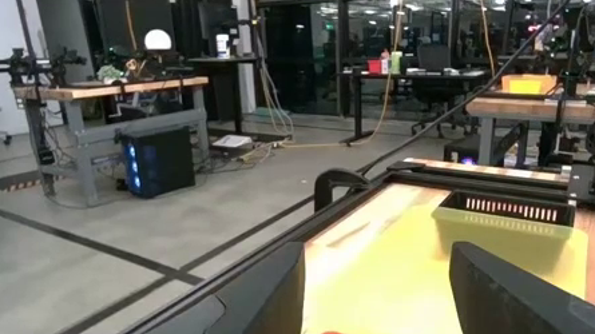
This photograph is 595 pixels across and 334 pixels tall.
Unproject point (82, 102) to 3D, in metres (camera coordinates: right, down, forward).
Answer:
(-1.580, -0.475, 3.390)

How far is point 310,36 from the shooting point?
5.511 metres

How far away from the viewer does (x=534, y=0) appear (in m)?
4.266

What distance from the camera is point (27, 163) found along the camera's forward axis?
15.383ft

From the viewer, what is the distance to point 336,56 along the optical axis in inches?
212.72

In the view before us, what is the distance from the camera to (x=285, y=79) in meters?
5.777

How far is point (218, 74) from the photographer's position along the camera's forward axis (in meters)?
4.922

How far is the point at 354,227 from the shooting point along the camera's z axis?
0.620 metres

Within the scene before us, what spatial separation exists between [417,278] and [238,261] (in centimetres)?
20.9

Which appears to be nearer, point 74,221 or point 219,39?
point 74,221

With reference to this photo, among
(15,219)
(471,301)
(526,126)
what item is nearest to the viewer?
(471,301)

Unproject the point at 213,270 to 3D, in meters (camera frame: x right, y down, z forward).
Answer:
(-0.431, 0.540, 2.279)

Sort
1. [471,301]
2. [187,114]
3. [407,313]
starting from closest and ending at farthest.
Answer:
[471,301]
[407,313]
[187,114]

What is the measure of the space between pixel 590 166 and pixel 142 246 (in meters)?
2.401

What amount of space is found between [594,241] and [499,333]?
57.5 centimetres

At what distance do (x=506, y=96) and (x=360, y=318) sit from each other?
1916 mm

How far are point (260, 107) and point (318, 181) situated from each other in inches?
204.77

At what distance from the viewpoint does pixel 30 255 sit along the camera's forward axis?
8.458 ft

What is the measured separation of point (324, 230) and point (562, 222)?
0.313m

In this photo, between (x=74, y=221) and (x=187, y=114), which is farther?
(x=187, y=114)

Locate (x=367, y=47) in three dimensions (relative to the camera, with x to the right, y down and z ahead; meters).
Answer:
(0.840, -1.424, 5.177)

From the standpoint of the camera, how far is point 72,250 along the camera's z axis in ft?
8.617

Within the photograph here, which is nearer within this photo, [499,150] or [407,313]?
[407,313]
